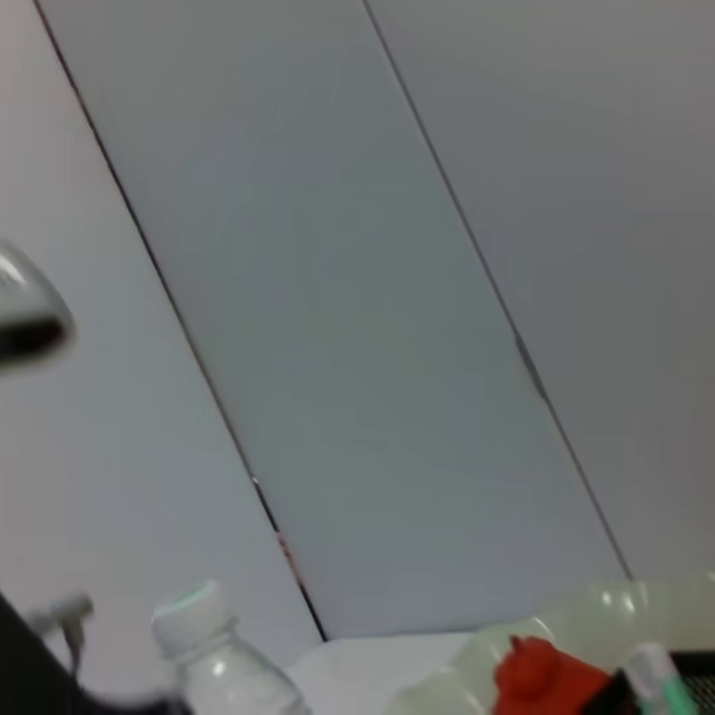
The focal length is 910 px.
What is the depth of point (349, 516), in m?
0.85
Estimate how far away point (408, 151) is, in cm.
65.3
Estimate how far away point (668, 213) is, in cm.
52.7
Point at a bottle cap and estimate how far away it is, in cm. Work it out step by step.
Location: (187, 620)
Endpoints: (156, 637), (226, 601)
Size in the image = √((226 - 156)² + (637 - 601)²) = 79 px
Physical size ≈ 3.1 cm
Distance = focal length × physical size / size in the image = 910 × 3.1 / 79 = 35.7 cm
